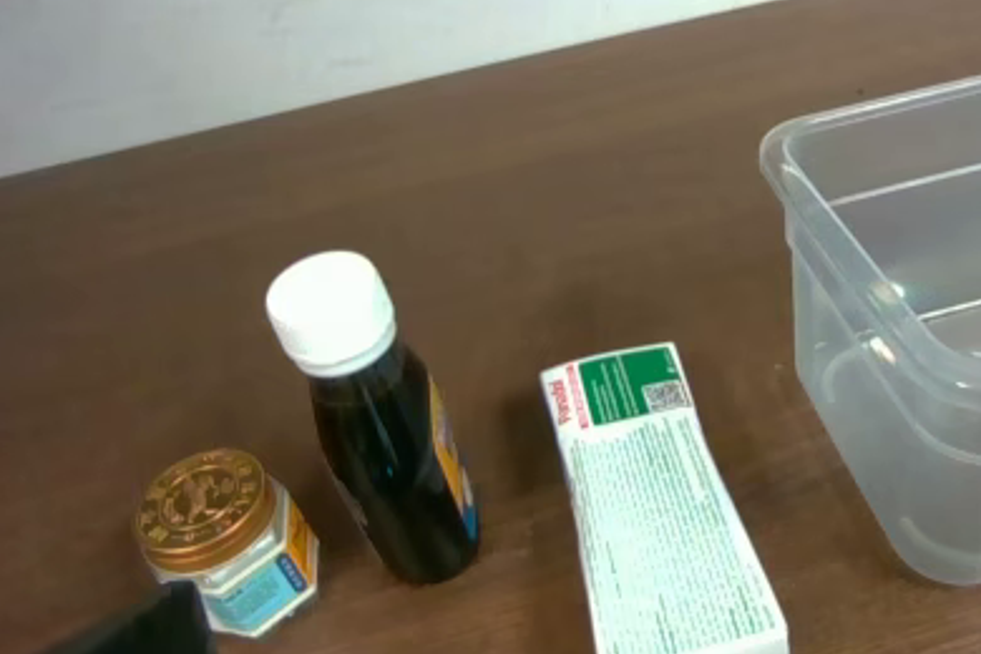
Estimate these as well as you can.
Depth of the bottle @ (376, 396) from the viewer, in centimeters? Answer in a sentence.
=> The distance between the lens and the bottle @ (376, 396) is 22.1 cm.
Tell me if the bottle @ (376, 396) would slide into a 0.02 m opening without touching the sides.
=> No
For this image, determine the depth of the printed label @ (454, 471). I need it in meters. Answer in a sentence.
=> The distance from the camera to the printed label @ (454, 471) is 0.257 m.
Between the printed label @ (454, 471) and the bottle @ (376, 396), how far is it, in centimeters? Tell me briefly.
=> Straight-line distance, the bottle @ (376, 396) to the printed label @ (454, 471): 4.7 cm.
